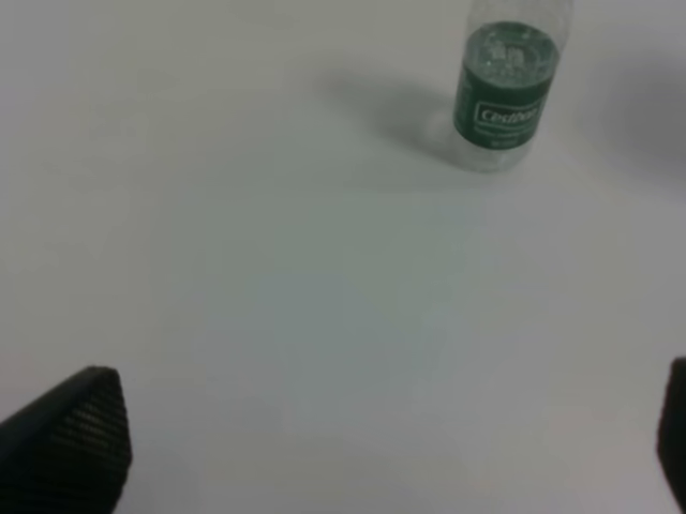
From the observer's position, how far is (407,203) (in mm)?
429

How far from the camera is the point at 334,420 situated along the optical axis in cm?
34.4

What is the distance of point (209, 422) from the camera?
34.5cm

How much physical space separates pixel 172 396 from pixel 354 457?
104 mm

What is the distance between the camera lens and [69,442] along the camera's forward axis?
110 millimetres

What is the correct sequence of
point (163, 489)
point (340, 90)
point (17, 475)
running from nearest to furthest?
point (17, 475)
point (163, 489)
point (340, 90)

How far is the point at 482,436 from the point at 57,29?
461 mm

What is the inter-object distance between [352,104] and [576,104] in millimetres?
165

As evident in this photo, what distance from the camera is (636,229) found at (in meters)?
0.416

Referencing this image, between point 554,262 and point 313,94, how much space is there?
0.710 feet

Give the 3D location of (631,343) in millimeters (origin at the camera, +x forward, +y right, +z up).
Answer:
(369, 159, -47)

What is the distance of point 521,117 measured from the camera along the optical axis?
39.6 cm

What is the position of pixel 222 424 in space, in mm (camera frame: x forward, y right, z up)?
(344, -67, -87)

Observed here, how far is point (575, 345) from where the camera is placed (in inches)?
14.53

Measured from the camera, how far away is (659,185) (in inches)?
17.22

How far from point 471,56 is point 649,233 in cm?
15.9

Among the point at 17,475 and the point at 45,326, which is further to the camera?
the point at 45,326

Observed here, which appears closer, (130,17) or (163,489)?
(163,489)

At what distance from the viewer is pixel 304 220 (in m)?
0.423

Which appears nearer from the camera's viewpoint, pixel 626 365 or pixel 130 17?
pixel 626 365

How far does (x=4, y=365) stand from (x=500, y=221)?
0.307m

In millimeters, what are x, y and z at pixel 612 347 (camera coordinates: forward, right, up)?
(368, 147, -49)

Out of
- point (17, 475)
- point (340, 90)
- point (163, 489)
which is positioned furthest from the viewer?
point (340, 90)
